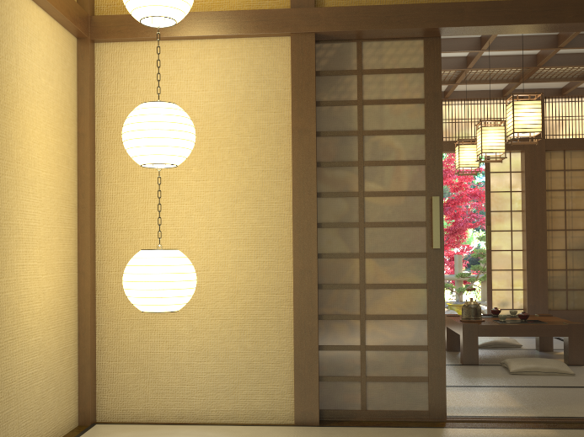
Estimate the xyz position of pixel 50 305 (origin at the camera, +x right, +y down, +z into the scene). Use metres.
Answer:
(-1.25, 0.45, 3.82)

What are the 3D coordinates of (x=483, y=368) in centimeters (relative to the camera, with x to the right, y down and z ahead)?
(157, 124, 620)

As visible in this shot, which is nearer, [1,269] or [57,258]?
[1,269]

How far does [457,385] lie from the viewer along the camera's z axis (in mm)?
5421

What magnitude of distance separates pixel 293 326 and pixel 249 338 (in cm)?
27

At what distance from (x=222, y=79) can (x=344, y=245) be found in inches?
47.4

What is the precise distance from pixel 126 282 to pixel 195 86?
4.53 ft

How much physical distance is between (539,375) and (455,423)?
1888 mm

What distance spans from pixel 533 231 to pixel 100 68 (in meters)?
6.59

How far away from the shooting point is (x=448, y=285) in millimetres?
11598

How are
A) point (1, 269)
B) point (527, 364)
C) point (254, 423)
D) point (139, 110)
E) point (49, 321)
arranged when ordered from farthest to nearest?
point (527, 364)
point (254, 423)
point (49, 321)
point (139, 110)
point (1, 269)

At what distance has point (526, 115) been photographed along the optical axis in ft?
18.8

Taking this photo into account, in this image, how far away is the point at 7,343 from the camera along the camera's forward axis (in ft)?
10.8

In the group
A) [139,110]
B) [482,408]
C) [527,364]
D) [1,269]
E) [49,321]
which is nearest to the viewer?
[1,269]

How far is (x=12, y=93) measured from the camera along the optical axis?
339 centimetres

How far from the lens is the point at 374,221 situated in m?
4.41

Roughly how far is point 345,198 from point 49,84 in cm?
177

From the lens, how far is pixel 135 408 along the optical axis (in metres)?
4.29

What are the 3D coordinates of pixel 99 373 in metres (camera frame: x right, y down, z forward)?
(-1.13, 0.91, 4.31)

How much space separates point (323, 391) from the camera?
4375 mm

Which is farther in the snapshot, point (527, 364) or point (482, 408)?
point (527, 364)

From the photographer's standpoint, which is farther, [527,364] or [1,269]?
[527,364]

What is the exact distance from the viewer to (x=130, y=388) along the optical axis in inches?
169
